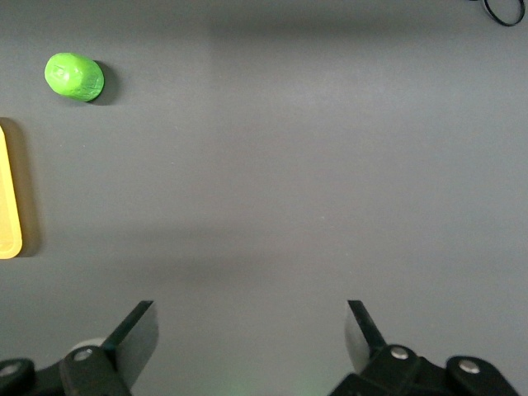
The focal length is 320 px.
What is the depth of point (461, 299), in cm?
62.0
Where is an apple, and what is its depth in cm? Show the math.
Location: (74, 76)
Edges: (67, 96), (81, 55)
Apparent span = √((81 − 67)² + (96 − 55)²) = 43 px
Real span ≈ 7.1 cm
Depth = focal length × real span / apparent span = 320 × 7.1 / 43 = 52.8 cm
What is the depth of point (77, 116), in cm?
56.6
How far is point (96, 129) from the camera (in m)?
0.569
